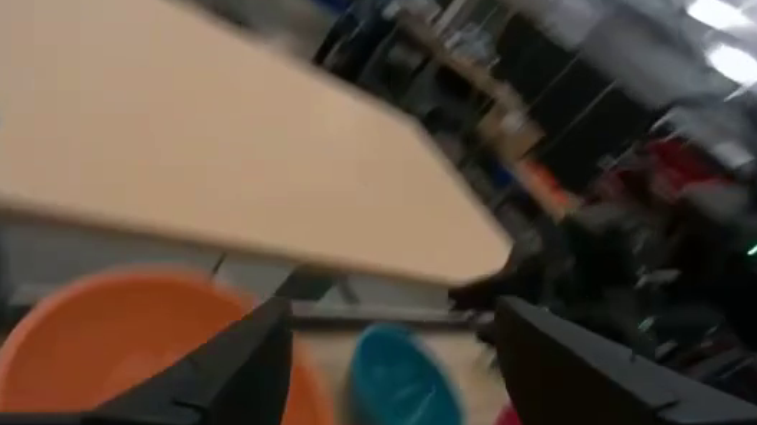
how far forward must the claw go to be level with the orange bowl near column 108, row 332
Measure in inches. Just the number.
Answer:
7.7
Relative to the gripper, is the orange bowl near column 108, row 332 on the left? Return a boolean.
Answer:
true
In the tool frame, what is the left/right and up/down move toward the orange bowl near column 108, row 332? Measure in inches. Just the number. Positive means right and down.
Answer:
[-7.6, 4.9]
